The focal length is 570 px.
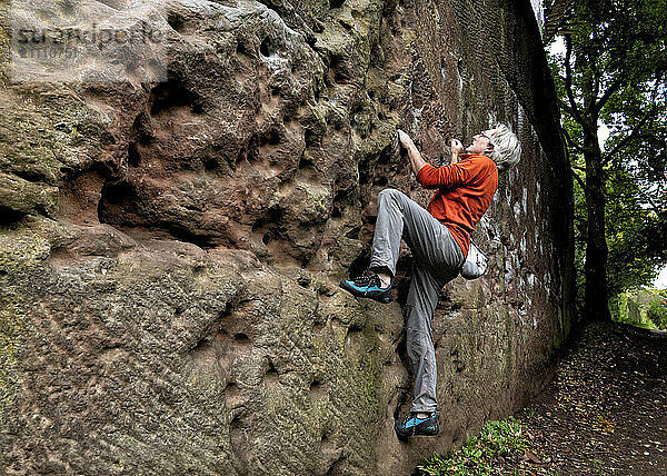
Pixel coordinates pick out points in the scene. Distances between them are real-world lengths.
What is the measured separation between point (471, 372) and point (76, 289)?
3584 millimetres

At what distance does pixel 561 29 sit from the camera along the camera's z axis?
10.7 metres

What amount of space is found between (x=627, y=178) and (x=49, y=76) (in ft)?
42.2

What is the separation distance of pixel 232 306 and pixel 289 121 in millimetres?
1057

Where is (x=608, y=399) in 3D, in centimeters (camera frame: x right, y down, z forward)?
(351, 206, 720)

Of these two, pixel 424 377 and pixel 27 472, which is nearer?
pixel 27 472

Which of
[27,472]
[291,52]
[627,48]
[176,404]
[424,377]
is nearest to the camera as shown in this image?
[27,472]

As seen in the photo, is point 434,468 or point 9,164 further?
point 434,468

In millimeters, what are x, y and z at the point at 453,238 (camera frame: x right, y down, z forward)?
(753, 4, 3561)

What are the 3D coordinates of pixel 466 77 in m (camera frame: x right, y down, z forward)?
(1.28, -1.55, 5.45)

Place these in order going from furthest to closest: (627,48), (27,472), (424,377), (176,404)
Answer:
(627,48), (424,377), (176,404), (27,472)

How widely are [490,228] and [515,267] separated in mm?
1107

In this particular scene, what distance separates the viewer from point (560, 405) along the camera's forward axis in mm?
6742

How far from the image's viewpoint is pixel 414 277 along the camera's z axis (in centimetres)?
377

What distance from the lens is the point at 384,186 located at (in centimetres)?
389

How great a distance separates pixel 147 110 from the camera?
7.62 feet

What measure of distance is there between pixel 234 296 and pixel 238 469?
706mm

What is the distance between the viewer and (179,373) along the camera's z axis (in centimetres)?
216

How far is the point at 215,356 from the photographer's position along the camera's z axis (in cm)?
235

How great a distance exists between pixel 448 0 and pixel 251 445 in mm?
4190

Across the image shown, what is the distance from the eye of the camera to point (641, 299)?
75.5ft

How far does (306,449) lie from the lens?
2672 mm

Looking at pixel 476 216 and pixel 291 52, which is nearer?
pixel 291 52
